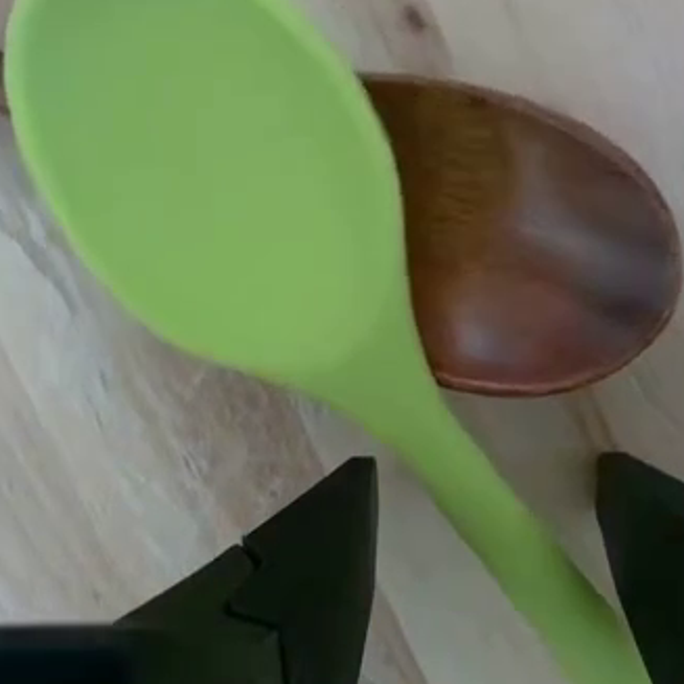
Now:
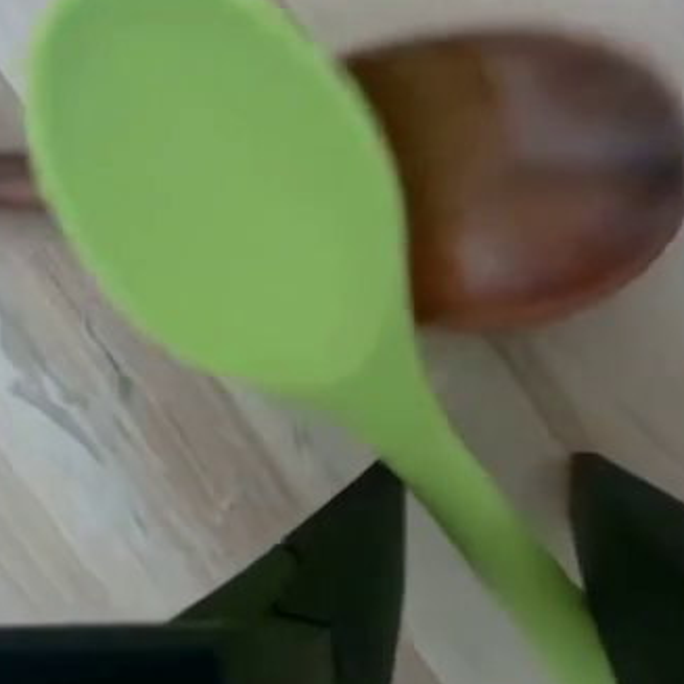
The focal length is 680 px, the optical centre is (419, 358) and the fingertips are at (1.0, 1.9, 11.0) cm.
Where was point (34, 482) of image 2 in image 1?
[0, 322]
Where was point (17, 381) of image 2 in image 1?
out of view
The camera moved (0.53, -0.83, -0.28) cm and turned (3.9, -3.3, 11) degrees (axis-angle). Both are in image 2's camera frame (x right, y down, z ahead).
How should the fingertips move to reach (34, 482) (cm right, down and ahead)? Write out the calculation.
Match in image 1: (0, 322)
Lens distortion: small
Without the rotation = (0, 322) rotated by (-3.9, 3.3, -11) degrees = (56, 443)
Shift in y = 443 - 482 = -39 px
Pixels from centre = 443 - 358 = 85 px
Depth = (focal length * move down - pixels from centre * move ahead) / shift = (680 * (-0.83) - 85 * (-0.28)) / (-39) = (-564.4 - (-23.8)) / (-39) = -540.6 / (-39) = 13.9 cm
Right of the camera = (x - centre x) * depth / focal length = (34 - 419) * 13.9 / 680 = -7.9 cm
Down from the camera = (y - centre y) * depth / focal length = (482 - 358) * 13.9 / 680 = 2.5 cm
Offset = (right, down, depth) - fingertips = (-7.9, 2.5, 13.9) - (1.0, 1.9, 11.0) = (-8.9, 0.6, 2.9) cm
If I closed now, would that point be between the fingertips? no
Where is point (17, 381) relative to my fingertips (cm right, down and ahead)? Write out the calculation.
Match in image 1: out of view, so can't triangulate
Estimated depth ~ 12.8 cm
Right of the camera = (x - centre x) * depth / focal length = (17 - 419) * 12.8 / 680 = -7.6 cm
Down from the camera = (y - centre y) * depth / focal length = (381 - 358) * 12.8 / 680 = 0.4 cm
Offset = (right, down, depth) - fingertips = (-7.6, 0.4, 12.8) - (1.0, 1.9, 11.0) = (-8.6, -1.5, 1.8) cm
If I closed now, would that point be between the fingertips? no
